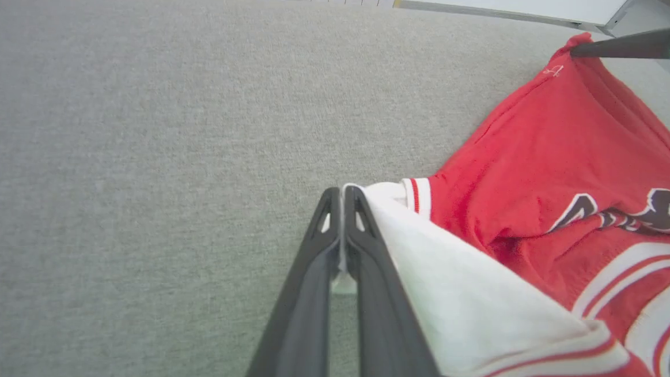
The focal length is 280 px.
Prompt: Which of the point at 205,1 or the point at 69,71 is the shorter distance from the camera?
Response: The point at 69,71.

Prompt: Compute the depth of the point at 341,166 in camera coordinates. In centimetres, please. Round it.
Response: Around 18cm.

Prompt: Determine whether the point at 280,86 is positioned at a distance of less than 30cm from the camera.
Response: Yes.

Prompt: I'd like to know the distance between the point at 291,232 and the point at 78,25. In centimetres, please. Round it.
Response: Around 26cm.

